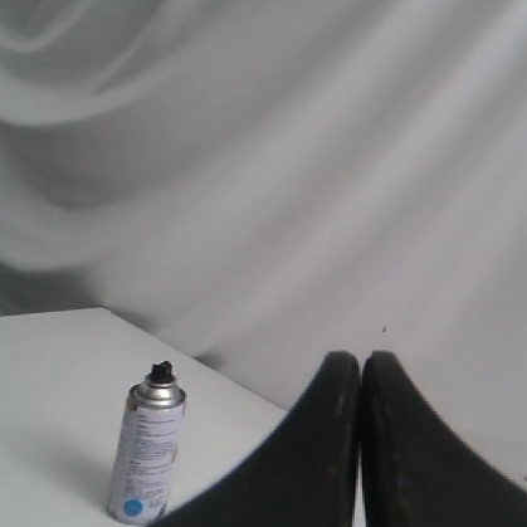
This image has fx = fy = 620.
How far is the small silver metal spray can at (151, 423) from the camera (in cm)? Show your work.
Actual span ≈ 17.0 cm
Edges: (132, 524), (164, 362)
Span in the image = √((164 − 132)² + (524 − 362)²) = 165 px
Distance = focal length × actual span ÷ span in the image = 620 × 17.0 ÷ 165 = 63.9 cm
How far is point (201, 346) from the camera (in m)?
1.072
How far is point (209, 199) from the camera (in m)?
1.023
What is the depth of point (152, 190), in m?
1.087
